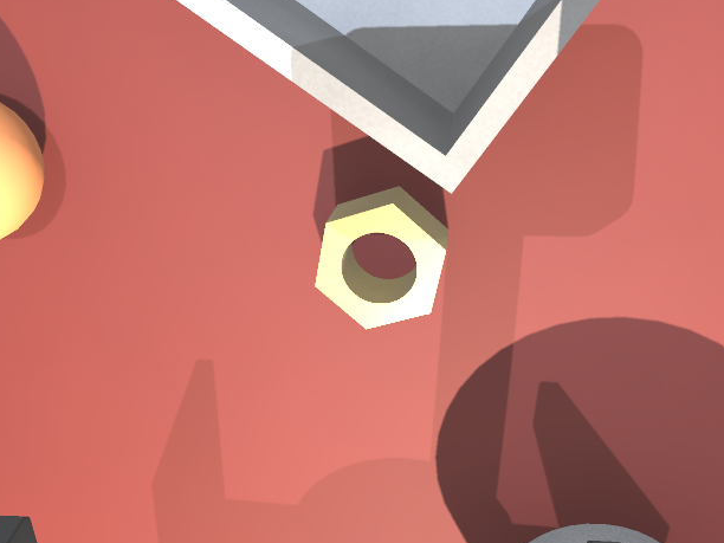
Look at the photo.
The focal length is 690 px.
Now determine: the surface at (368,105) or the surface at (195,355), which is farther from the camera?
A) the surface at (368,105)
B) the surface at (195,355)
B
Distance of the nut seen at (372,290) from the lens?
A) 0.110 meters
B) 0.195 meters
C) 0.344 meters
D) 0.062 meters
B
depth of the surface at (437,278)
A) 0.087 meters
B) 0.383 meters
C) 0.182 meters
C
Find the depth of the surface at (717,146).
A) 0.020 meters
B) 0.175 meters
C) 0.085 meters
D) 0.041 meters
B
What is the depth value of the surface at (173,139)?
A) 0.197 meters
B) 0.121 meters
C) 0.518 meters
D) 0.319 meters
A
